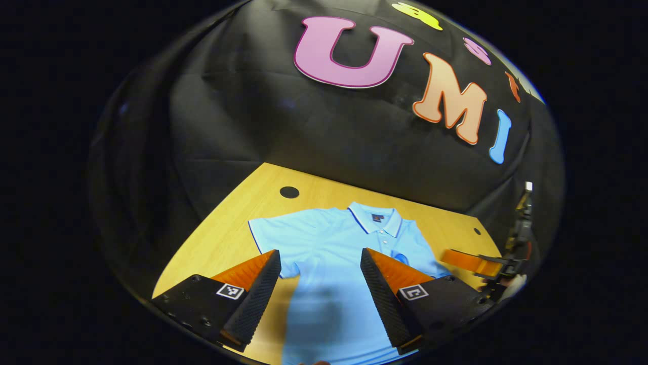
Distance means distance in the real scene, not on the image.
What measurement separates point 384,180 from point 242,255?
465 mm

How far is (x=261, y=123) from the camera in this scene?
43.3 centimetres

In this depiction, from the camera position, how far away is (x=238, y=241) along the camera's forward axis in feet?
0.819

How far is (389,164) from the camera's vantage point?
0.474 m

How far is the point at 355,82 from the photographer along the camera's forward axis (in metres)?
0.341

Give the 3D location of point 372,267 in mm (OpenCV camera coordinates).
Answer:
(40, 75, 113)

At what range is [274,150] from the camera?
19.29 inches

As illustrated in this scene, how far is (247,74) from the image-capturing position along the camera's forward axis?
32.8cm

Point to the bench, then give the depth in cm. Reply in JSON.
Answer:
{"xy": [242, 213], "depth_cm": 31.3}

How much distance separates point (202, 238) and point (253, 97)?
1.446 ft

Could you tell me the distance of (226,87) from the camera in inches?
13.47

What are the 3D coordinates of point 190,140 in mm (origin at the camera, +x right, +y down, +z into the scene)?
(-467, -182, 395)

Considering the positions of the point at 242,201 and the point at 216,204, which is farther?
the point at 216,204

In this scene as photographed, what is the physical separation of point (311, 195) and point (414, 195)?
0.372 metres

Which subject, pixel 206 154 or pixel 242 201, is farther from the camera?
pixel 206 154

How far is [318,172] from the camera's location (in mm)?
523

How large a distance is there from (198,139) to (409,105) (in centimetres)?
67.3

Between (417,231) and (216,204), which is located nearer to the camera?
(417,231)
